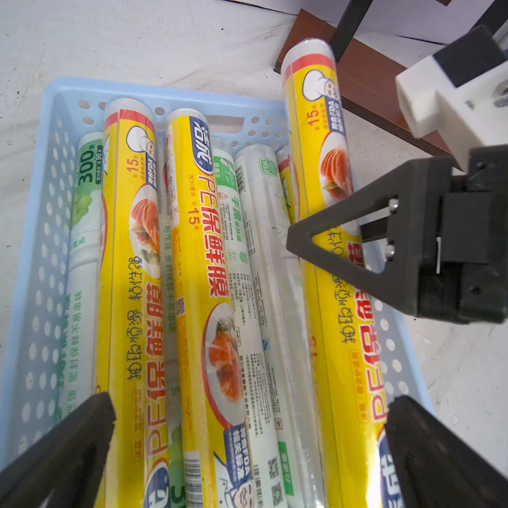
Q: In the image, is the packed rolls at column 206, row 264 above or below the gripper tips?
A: above
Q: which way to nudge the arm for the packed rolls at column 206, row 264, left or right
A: left
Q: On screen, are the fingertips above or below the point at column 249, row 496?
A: above
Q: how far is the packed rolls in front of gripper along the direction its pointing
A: 109 mm
